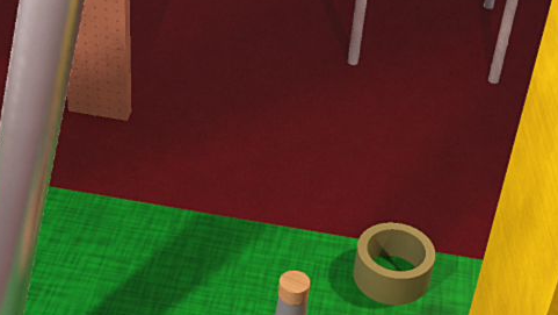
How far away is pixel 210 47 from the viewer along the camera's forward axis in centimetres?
287.6

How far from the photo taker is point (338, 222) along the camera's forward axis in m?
2.389

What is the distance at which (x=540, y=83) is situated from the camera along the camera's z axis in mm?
928

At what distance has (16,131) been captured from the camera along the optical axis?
915 millimetres

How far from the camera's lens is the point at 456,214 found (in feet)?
7.990

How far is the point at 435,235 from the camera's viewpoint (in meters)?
2.378
